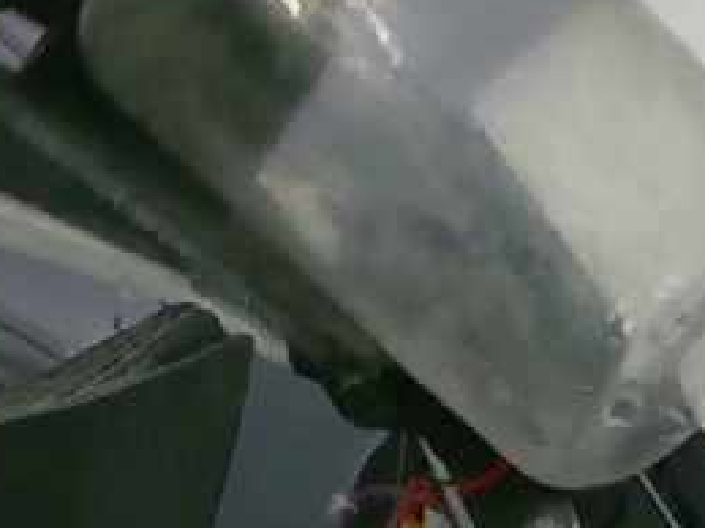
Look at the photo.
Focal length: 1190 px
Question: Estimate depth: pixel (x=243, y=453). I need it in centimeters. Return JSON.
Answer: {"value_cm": 74.6}

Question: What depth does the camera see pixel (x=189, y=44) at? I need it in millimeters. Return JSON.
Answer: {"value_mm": 174}

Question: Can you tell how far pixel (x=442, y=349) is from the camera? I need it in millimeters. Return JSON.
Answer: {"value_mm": 175}

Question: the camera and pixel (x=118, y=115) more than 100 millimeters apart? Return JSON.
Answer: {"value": true}

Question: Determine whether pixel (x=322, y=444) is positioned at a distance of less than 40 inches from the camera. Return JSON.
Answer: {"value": true}

